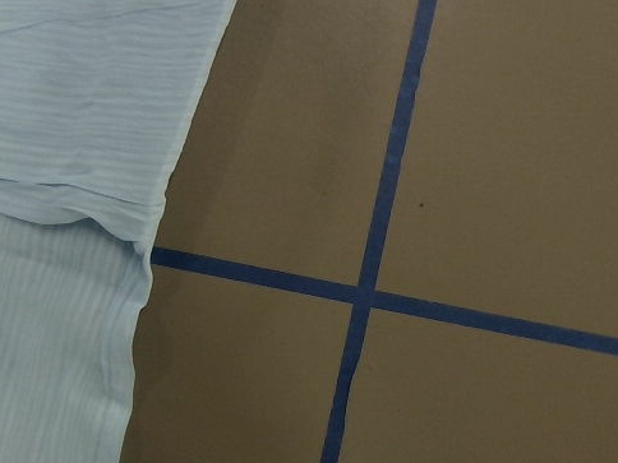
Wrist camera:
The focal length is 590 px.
Q: What's the distance to the spot at (144, 296) from the camera position? No need to be exact.
A: About 312 millimetres
Q: How far into the scene is the spot at (364, 390), counting from the camera? No need to be exact.
A: About 332 millimetres
Q: Estimate the distance between the camera and the spot at (202, 125). No need to be exact.
A: About 319 millimetres
Q: In this picture, how far from the camera is the spot at (245, 306)? No need to be exact.
A: About 324 millimetres
Q: From this vantage point, how far off is the spot at (175, 228)? No need to be exact.
A: About 319 millimetres
